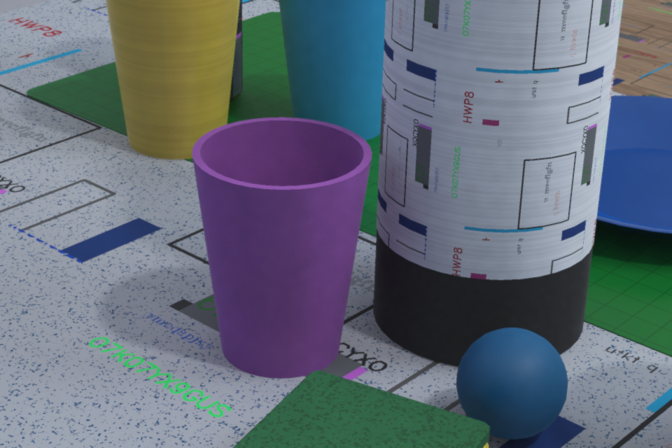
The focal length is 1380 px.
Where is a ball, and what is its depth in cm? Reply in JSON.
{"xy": [512, 383], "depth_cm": 47.7}
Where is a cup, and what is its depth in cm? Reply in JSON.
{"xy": [281, 238], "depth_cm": 49.7}
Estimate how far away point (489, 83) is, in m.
0.488
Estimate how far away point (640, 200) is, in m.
0.673
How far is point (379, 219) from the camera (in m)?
0.553
